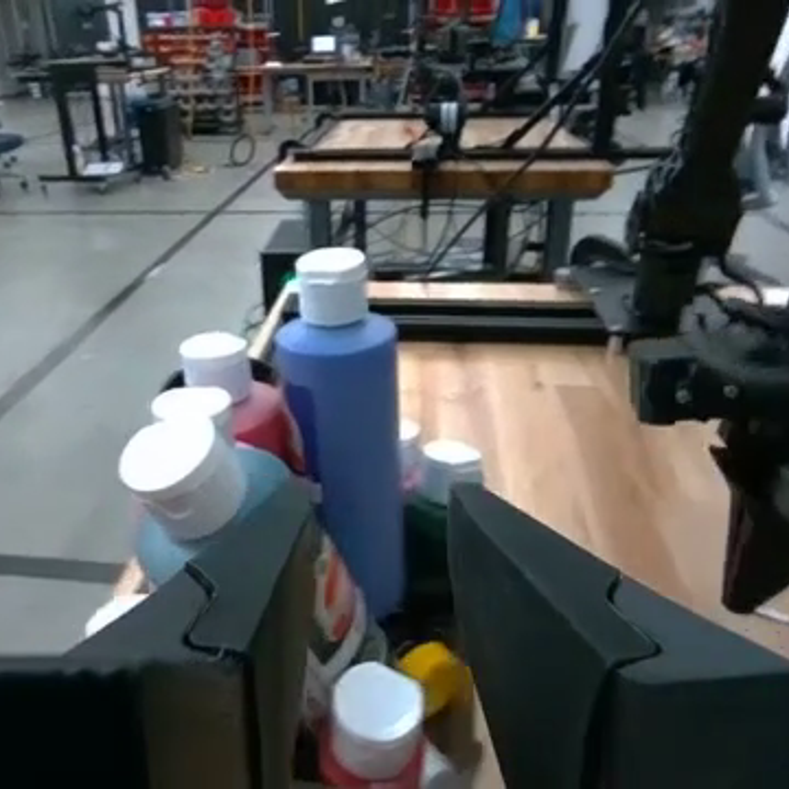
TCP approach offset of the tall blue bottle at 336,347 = 16.8 cm
